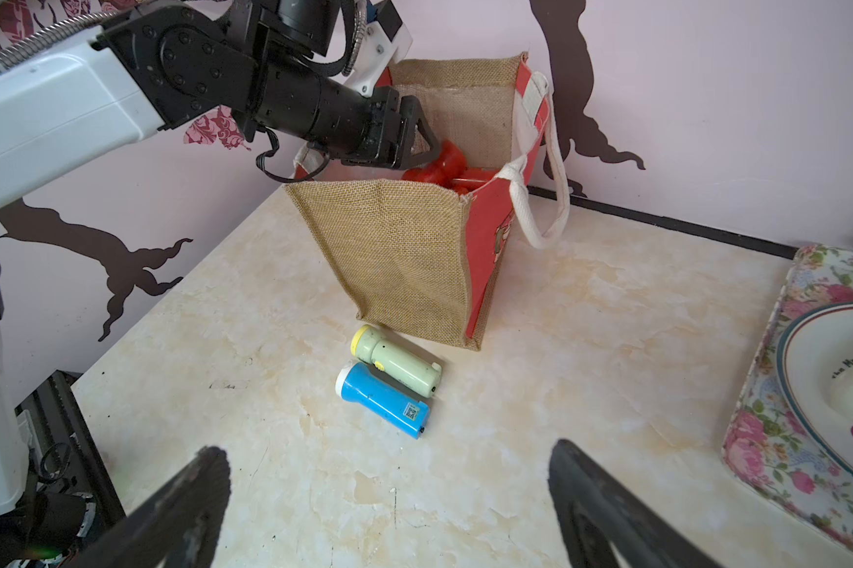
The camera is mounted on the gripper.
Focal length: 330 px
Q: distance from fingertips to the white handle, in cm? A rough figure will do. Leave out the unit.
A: 23
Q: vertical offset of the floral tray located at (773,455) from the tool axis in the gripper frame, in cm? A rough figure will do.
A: 19 down
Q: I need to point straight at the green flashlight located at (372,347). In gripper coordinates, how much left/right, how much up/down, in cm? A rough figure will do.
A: 2 left, 18 down
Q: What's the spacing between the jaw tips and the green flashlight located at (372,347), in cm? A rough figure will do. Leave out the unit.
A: 34
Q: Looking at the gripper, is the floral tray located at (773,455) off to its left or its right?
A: right
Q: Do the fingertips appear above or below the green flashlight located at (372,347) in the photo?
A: below
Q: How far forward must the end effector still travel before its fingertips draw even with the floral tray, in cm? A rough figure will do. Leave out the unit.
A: 14
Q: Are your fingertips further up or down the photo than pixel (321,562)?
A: up
